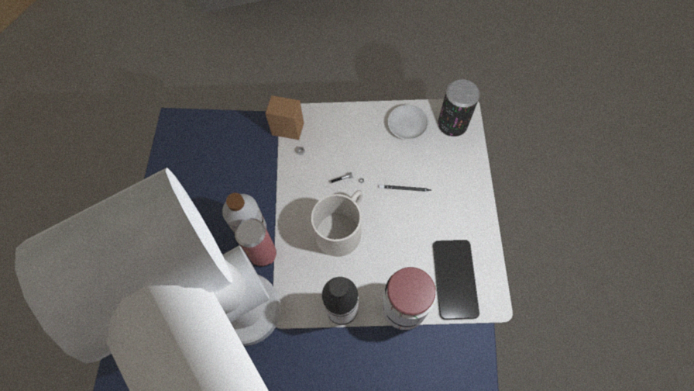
The actual distance between the jar @ (408, 298) and the mug @ (338, 223) is close to 0.26 metres.
Measured point to point, the bowl @ (408, 122) and the pen @ (403, 188) are 0.16 metres apart.
The jar @ (408, 298) lies at roughly 0.79 metres from the camera.
From where the picture was taken, the mug @ (338, 223) is about 0.99 metres away.
The range from the camera to the bowl @ (408, 122) is 1.08 metres.
